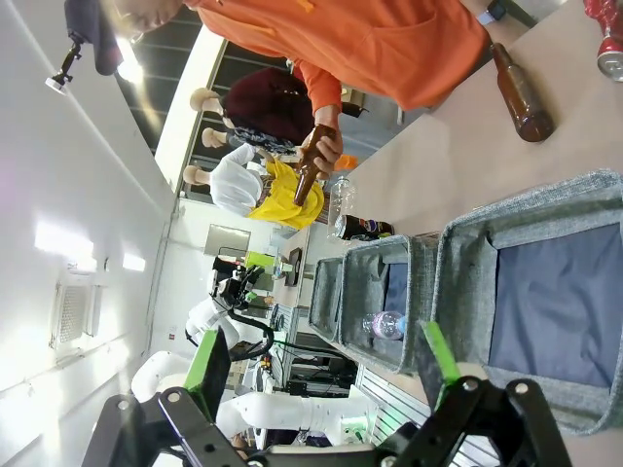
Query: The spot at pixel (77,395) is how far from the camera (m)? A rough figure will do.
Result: 2.6
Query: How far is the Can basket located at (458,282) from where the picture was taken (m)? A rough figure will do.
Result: 0.5
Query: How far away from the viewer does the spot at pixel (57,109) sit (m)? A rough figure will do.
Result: 1.8
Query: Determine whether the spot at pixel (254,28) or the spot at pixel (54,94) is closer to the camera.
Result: spot at pixel (254,28)
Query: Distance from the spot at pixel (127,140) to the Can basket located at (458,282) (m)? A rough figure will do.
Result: 3.6
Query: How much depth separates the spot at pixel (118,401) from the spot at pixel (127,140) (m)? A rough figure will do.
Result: 3.1
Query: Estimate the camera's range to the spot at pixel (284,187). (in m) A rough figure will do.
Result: 2.7
